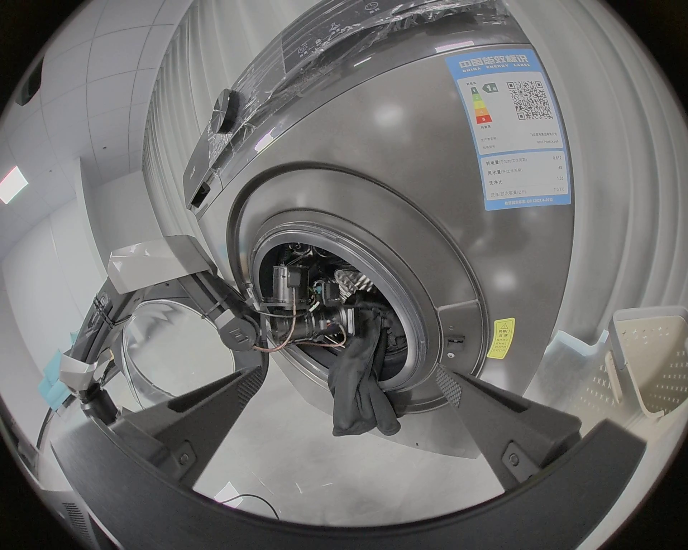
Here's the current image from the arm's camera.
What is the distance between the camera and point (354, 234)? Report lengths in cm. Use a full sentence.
Point (354, 234) lies at roughly 18.1 cm from the camera.
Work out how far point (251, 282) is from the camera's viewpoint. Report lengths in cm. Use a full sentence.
Point (251, 282) is at a depth of 35.5 cm.
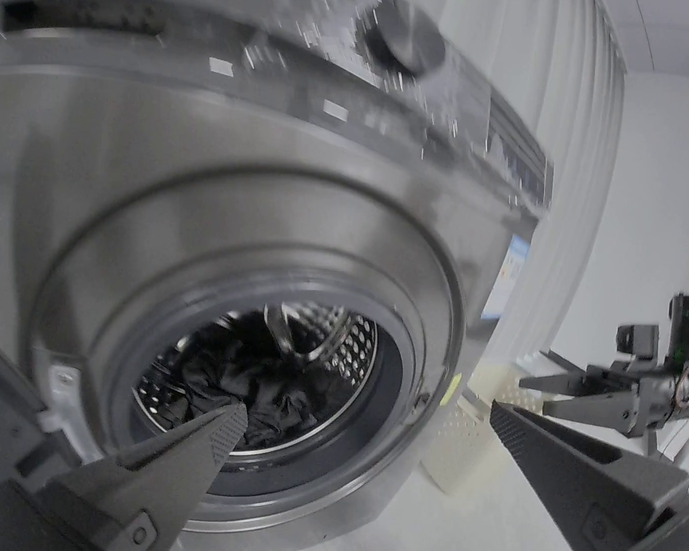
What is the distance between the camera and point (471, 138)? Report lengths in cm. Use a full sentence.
Point (471, 138) lies at roughly 18.1 cm from the camera.
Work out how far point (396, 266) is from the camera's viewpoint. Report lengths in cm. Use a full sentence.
Point (396, 266) is at a depth of 21.6 cm.
